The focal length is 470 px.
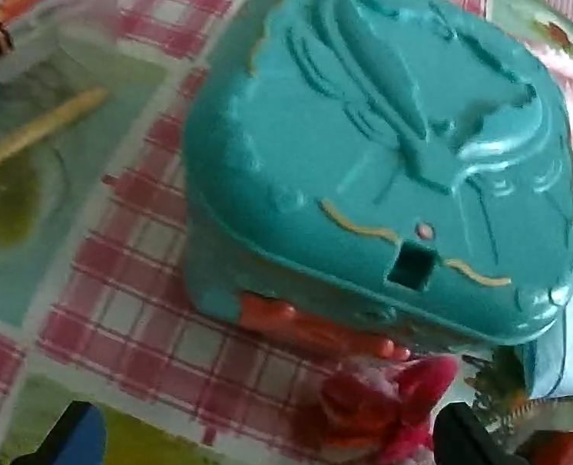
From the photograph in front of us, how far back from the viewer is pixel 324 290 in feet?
0.261

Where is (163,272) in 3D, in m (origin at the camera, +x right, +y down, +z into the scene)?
(-0.039, 0.012, 0.147)

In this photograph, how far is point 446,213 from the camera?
2.92 inches

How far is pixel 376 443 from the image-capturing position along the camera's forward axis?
0.398 ft

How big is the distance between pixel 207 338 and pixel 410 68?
9.9 centimetres

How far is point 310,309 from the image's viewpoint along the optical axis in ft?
0.321

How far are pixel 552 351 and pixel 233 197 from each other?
0.139m

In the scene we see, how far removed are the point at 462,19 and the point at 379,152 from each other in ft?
0.159

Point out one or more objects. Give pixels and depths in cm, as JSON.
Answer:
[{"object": "teal plastic case", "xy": [384, 169], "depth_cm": 7.4}]

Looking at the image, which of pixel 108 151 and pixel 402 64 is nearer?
pixel 402 64

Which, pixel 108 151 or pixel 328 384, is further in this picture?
pixel 108 151

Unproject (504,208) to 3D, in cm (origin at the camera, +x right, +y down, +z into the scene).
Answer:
(3.9, -0.5, 7.8)

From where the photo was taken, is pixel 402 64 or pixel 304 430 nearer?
pixel 402 64

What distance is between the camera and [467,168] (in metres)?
0.077

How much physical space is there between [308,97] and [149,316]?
0.092 metres

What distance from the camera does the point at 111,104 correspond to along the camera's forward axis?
166mm

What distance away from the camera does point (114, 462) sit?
119mm

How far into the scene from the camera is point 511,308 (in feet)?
0.241
